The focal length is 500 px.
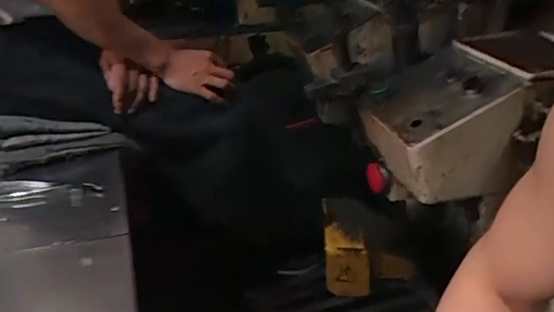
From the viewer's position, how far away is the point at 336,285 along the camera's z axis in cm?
121.2

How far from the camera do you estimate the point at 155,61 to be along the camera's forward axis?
98.9 centimetres

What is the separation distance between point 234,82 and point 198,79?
0.078 metres

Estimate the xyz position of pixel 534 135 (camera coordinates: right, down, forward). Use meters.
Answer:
(0.428, -0.035, 0.824)

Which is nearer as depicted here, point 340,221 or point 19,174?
point 19,174

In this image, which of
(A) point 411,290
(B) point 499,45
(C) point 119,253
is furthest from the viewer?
(A) point 411,290

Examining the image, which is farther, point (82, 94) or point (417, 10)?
point (417, 10)

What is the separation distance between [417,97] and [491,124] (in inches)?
5.32

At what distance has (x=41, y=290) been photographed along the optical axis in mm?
710

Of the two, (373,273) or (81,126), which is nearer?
(81,126)

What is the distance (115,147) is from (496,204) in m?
1.002

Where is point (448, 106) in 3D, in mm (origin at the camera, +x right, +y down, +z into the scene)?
(294, -84, 850)

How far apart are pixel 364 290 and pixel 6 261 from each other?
2.715 ft

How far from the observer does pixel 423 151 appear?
83.1 centimetres

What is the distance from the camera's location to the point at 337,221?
1.365 m

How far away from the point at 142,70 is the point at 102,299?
0.417 m

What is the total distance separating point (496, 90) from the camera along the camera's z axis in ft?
2.763

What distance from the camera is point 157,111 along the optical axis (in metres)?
0.951

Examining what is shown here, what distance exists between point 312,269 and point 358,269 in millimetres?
161

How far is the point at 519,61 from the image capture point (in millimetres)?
1051

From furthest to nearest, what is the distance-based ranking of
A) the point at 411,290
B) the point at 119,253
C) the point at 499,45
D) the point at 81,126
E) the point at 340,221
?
the point at 340,221
the point at 411,290
the point at 499,45
the point at 81,126
the point at 119,253

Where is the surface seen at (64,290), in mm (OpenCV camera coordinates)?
(-313, 197, 727)

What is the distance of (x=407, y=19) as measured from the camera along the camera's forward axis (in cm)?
128.9
